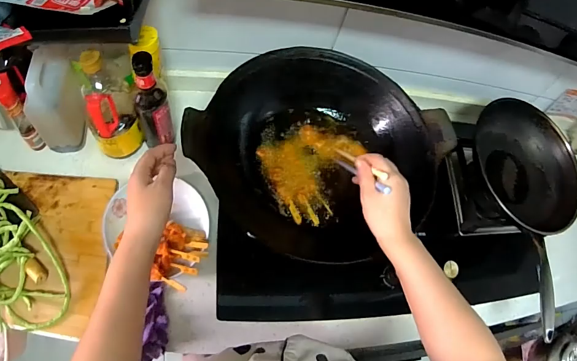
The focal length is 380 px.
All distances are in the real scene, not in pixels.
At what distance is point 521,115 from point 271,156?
56.6cm

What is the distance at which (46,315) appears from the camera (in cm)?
50.7

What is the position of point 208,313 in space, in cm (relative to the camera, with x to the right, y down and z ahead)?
(-13.6, 22.5, 60.0)

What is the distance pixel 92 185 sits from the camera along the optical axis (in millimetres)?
630

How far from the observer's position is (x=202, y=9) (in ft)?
1.940

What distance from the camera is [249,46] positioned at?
68.7 cm

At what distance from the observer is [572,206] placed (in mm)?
653

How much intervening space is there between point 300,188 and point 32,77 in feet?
1.592

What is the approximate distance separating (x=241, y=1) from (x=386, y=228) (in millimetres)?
441

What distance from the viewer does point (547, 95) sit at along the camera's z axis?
0.793 metres

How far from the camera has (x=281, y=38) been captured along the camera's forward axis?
671mm

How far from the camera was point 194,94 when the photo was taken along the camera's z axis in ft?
2.538

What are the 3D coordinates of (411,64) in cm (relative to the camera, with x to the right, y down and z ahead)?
(25.6, -23.9, 72.8)

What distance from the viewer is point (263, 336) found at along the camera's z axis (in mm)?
609

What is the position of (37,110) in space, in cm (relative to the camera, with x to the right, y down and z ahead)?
(-43.5, -11.4, 53.7)

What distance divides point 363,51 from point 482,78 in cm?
30.2

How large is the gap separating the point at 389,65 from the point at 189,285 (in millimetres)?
567

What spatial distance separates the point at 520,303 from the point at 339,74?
628mm
